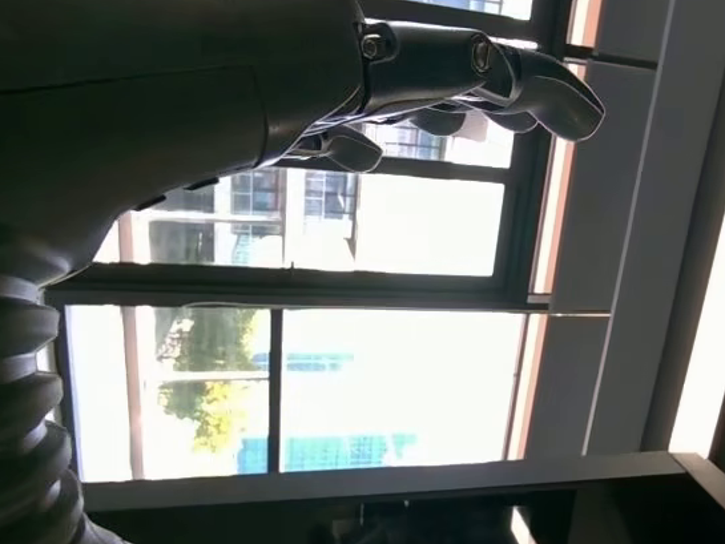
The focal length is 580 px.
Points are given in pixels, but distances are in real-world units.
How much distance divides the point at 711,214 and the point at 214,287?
216.9cm

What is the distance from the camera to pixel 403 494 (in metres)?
0.463

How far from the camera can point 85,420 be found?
275.3cm

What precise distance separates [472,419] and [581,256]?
3.280 feet

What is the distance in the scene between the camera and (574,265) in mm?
2517

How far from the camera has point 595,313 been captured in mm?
2562

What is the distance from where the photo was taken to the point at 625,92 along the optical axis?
2.339 meters

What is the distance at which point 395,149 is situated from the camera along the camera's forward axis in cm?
252.0

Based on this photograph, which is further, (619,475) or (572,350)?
(572,350)

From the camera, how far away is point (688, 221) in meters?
2.390

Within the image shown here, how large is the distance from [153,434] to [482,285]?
66.53 inches

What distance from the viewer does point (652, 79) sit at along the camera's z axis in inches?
91.15

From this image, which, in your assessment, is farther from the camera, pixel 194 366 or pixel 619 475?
pixel 194 366

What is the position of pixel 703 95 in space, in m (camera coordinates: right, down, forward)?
(1.456, -0.760, 2.276)

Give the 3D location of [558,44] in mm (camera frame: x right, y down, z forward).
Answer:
(826, -959, 2329)

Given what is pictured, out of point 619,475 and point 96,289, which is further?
point 96,289

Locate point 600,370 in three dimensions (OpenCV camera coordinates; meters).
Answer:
(1.123, 0.465, 2.562)

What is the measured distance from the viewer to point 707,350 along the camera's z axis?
166.0 cm

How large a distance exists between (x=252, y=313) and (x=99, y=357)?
2.276 feet

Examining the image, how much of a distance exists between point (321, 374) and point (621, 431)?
1.473 metres

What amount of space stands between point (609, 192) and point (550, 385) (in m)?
0.947
